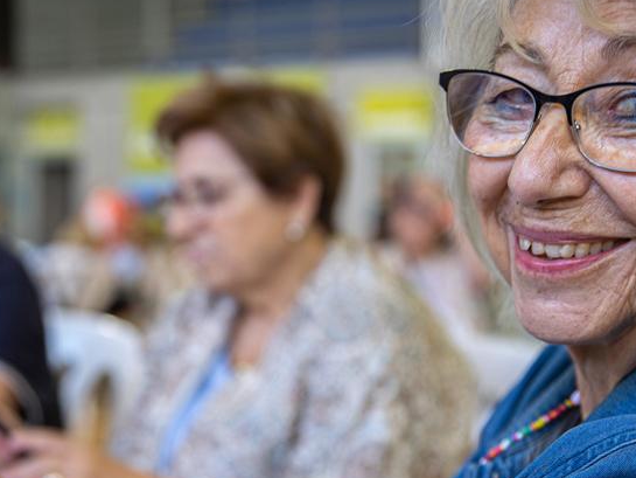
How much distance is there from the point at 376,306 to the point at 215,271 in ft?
1.19

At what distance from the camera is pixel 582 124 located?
99cm

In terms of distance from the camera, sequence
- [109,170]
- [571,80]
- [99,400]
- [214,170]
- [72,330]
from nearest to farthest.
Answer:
[571,80], [214,170], [72,330], [99,400], [109,170]

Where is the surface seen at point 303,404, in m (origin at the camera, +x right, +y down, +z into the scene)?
(-0.02, 0.29, 2.03)

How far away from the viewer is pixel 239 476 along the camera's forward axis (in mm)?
2050

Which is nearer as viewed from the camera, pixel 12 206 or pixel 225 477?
pixel 225 477

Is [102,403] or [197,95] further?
[102,403]

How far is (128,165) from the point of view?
584 inches

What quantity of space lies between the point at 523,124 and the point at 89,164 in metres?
14.6

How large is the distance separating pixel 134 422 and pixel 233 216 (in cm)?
50

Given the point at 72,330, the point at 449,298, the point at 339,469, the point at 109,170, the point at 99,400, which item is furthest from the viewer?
the point at 109,170

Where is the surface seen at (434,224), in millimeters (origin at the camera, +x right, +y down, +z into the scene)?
(685, -79, 6894)

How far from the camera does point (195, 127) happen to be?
7.59 ft

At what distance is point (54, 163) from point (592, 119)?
53.3 ft

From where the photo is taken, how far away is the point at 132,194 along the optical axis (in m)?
13.0

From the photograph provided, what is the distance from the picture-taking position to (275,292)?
2286 millimetres

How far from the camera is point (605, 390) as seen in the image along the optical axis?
106cm

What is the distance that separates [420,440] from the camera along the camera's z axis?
195cm

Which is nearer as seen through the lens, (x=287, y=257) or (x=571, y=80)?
(x=571, y=80)

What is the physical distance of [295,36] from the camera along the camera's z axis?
14.4 meters

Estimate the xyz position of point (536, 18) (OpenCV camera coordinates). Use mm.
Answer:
(188, -189, 1028)

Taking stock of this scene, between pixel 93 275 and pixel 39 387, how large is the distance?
15.8ft

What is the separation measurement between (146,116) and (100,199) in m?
6.07
